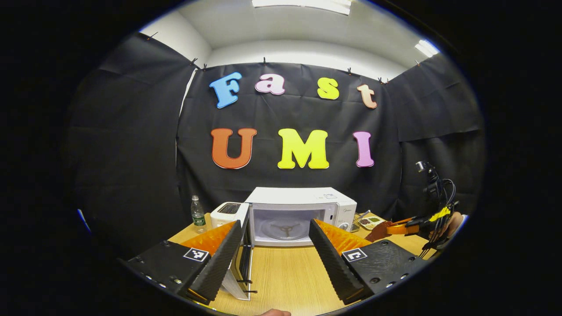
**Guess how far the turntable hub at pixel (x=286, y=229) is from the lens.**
About 22.2 inches.

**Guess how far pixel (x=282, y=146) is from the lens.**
About 34.7 inches.

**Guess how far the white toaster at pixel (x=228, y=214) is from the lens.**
About 18.9 inches.

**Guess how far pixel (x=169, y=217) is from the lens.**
About 24.7 inches.

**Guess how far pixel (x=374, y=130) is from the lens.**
About 34.8 inches.

